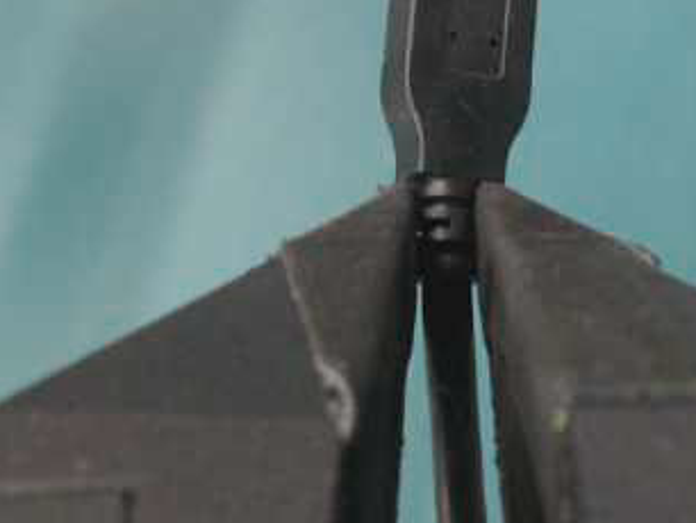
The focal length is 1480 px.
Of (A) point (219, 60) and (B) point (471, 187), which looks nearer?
(B) point (471, 187)

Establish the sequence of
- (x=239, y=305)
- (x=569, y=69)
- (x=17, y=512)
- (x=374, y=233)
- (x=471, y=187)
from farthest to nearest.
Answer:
(x=569, y=69) > (x=471, y=187) > (x=374, y=233) > (x=239, y=305) > (x=17, y=512)

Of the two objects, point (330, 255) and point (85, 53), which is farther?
point (85, 53)

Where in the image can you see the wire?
[458, 103]

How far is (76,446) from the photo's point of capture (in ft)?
0.257

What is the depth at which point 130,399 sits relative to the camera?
0.084 m

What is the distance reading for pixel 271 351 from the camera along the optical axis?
9.4cm

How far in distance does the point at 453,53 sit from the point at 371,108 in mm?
85

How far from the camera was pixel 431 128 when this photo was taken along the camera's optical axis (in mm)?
160

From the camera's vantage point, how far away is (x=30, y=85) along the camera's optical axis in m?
0.254

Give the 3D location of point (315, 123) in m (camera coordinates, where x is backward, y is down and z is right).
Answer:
(-0.246, -0.023, -0.005)

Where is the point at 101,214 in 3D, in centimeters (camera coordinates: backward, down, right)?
(-24.6, -0.8, -4.1)

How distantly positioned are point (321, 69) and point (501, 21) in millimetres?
88

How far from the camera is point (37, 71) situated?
0.836 ft

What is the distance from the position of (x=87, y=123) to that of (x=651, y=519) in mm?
191

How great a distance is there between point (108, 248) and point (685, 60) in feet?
0.328

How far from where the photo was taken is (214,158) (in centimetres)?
24.6

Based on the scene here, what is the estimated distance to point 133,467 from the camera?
0.077 metres
